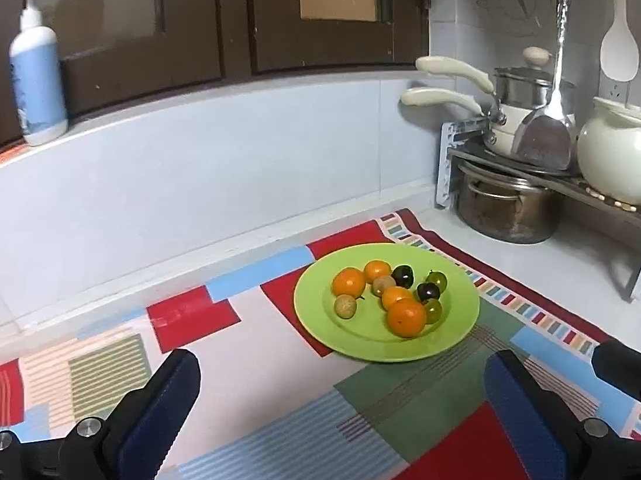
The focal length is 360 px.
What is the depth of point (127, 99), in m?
0.358
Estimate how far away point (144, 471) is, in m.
0.068
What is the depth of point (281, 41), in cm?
44.1
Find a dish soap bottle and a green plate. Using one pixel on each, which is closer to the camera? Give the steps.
Dish soap bottle: pixel (48, 112), depth: about 26.6 cm
Green plate: pixel (364, 336), depth: about 37.5 cm
Depths: 26.6 < 37.5
Closer to the camera: dish soap bottle
